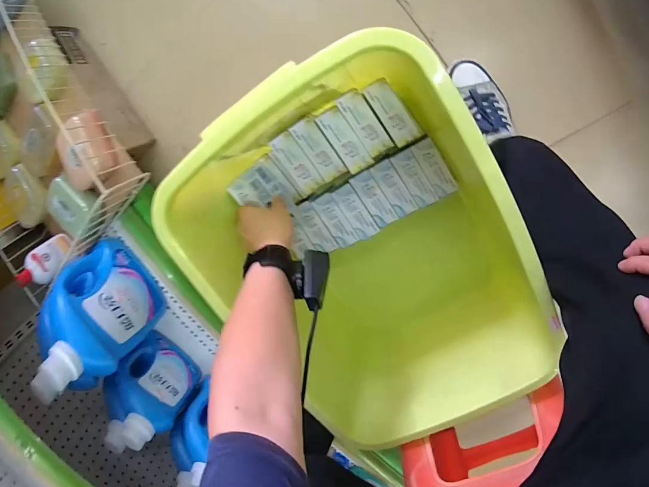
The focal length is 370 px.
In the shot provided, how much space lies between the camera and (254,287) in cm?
38.0

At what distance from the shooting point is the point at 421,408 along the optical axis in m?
0.511

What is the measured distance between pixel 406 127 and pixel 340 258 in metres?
0.343

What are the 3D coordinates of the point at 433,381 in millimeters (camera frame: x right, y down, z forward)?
(172, 219, 535)

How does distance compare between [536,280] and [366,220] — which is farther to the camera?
[366,220]

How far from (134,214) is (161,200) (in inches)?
9.54

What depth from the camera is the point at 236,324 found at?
33.9cm

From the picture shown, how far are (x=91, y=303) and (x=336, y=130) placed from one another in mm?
441

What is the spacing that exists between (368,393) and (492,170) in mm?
439

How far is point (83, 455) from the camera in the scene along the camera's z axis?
1.861 feet

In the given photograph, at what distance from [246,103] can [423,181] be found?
0.313m

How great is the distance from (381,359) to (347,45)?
1.731 ft

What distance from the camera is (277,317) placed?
14.22 inches

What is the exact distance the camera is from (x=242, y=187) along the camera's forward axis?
0.540 m

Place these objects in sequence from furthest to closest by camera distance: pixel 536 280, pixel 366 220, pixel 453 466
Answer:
pixel 453 466 → pixel 366 220 → pixel 536 280

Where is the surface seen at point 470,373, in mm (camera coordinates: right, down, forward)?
(223, 198, 502)

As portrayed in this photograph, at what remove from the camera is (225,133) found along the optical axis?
367 millimetres

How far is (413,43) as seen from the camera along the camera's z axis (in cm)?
30.0

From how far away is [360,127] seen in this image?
48.4 centimetres

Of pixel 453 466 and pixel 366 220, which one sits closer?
pixel 366 220

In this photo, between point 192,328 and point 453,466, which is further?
point 453,466

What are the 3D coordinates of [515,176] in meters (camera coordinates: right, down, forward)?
(0.254, -0.099, 0.444)

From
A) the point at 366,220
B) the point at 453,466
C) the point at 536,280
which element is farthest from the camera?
the point at 453,466
